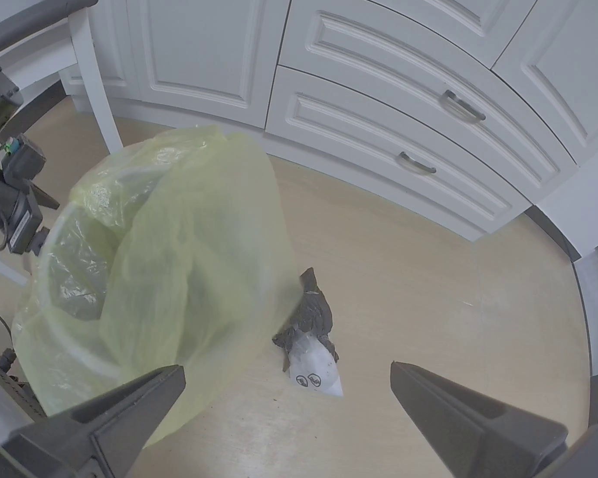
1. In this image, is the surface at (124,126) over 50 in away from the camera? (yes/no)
No.
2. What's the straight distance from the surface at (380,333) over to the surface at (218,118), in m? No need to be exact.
0.69 m.
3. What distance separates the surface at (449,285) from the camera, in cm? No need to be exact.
59 cm.
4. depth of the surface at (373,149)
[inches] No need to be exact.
22 in.
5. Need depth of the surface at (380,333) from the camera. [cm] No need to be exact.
46 cm.
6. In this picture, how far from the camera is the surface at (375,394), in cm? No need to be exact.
39 cm.
